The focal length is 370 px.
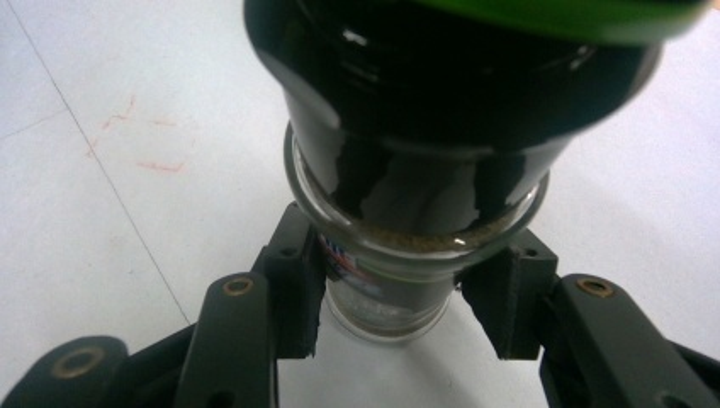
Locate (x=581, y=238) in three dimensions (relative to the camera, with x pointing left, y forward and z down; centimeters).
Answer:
(-8.2, 13.6, 1.3)

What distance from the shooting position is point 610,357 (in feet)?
0.16

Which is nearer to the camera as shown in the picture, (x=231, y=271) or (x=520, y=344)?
(x=520, y=344)

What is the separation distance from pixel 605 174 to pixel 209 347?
159 mm

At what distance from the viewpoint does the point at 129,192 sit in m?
0.14

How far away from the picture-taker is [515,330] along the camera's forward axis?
0.07m

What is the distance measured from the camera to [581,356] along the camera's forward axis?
0.182 ft

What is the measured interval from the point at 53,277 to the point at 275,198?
8.1cm

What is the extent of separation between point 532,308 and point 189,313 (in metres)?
0.10

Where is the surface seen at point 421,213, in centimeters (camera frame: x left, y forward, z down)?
(-0.8, 4.9, 0.1)

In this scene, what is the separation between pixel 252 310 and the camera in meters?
0.06

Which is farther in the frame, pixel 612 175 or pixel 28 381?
pixel 612 175

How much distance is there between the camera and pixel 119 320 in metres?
0.12

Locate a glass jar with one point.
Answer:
(425, 145)

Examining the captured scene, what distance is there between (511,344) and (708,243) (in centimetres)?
11.6

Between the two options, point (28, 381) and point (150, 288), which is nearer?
point (28, 381)

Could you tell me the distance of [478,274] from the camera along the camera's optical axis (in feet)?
0.29

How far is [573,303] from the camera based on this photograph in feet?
0.20
